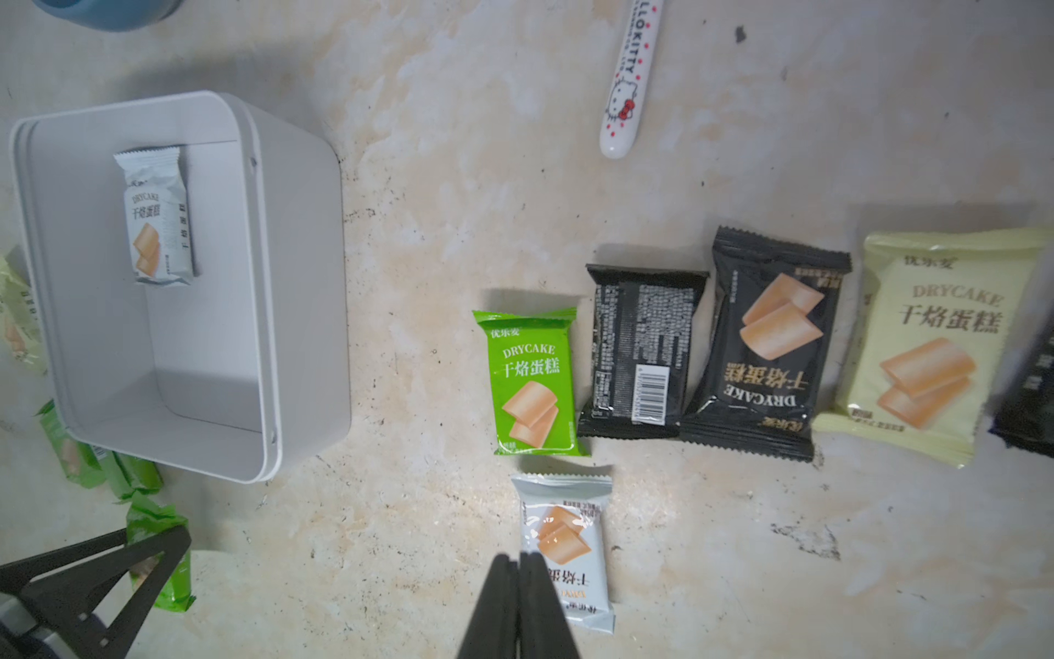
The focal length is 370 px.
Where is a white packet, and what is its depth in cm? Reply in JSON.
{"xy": [155, 193], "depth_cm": 23.8}
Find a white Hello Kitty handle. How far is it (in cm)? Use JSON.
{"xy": [620, 122], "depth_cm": 16.1}
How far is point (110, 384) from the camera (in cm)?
25.8
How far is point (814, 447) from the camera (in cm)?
16.8
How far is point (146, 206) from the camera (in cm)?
24.0
